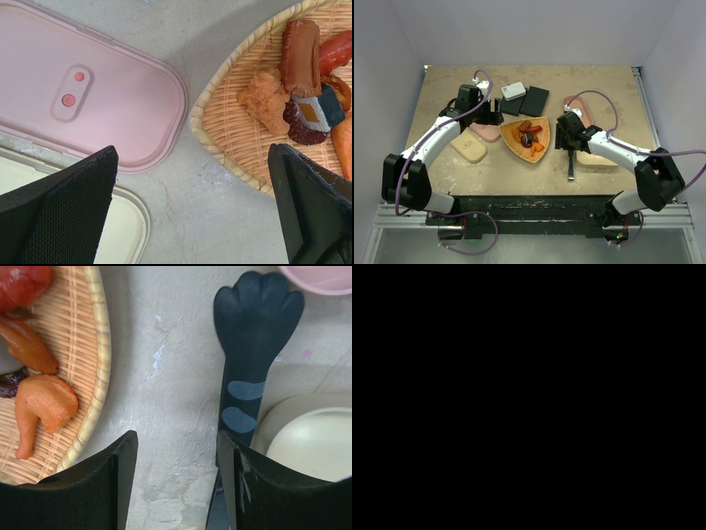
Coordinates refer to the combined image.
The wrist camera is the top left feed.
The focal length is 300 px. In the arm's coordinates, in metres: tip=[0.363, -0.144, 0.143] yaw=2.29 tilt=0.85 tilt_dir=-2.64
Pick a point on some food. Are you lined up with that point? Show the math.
Food: at (303, 93)
Spot straight below the gripper: (169, 123)
Offset right in the image: about 0.099 m
Offset up in the image: about 0.028 m
Image right, in the arm's axes = (cos(yaw), sin(yaw)) = (cos(2.29), sin(2.29)) = (-0.659, 0.752)
Image up, in the arm's axes = (-sin(yaw), cos(yaw)) = (-0.752, -0.659)
Move = offset right * image right + offset up * image up = 0.099 * (-0.659, 0.752) + 0.028 * (-0.752, -0.659) = (-0.086, 0.056) m
Target = tip + move = (0.363, -0.144) + (-0.086, 0.056) = (0.277, -0.088) m
Length of the move = sqrt((-0.086)^2 + 0.056^2) = 0.103 m
Lined up (within 0.02 m)? 0.103 >= 0.02, so no
